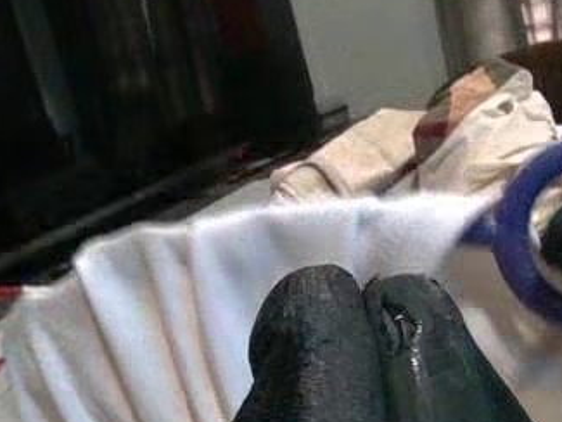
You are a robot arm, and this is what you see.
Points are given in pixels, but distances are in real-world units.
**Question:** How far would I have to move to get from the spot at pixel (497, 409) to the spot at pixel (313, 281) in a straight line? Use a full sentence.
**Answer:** The spot at pixel (497, 409) and the spot at pixel (313, 281) sit about 0.033 meters from each other.

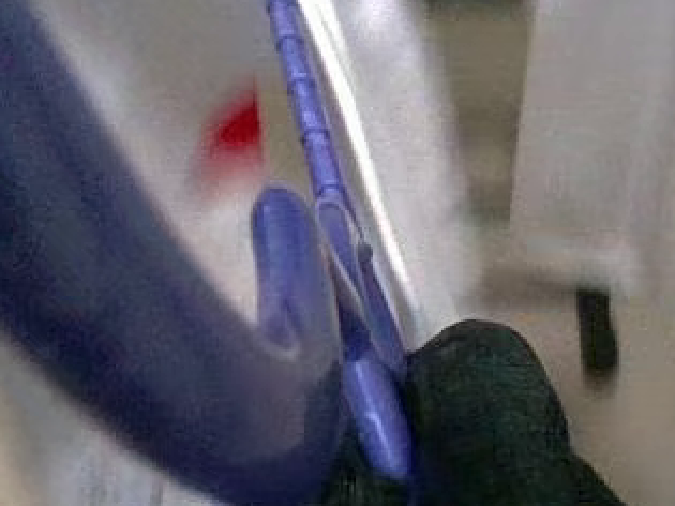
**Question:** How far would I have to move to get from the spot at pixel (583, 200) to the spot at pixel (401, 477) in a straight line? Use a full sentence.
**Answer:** The spot at pixel (583, 200) and the spot at pixel (401, 477) sit about 0.791 meters from each other.

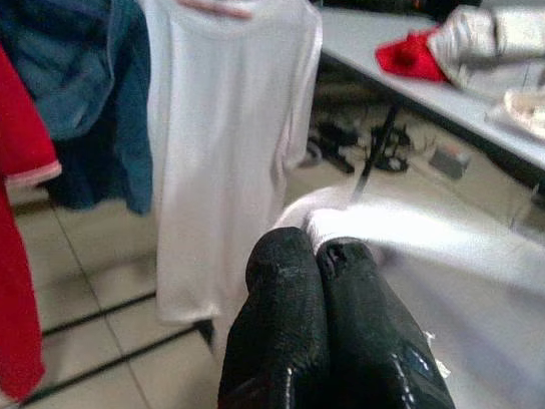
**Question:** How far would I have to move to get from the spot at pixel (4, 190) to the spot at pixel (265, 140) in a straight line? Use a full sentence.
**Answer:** The spot at pixel (4, 190) and the spot at pixel (265, 140) sit about 0.422 meters from each other.

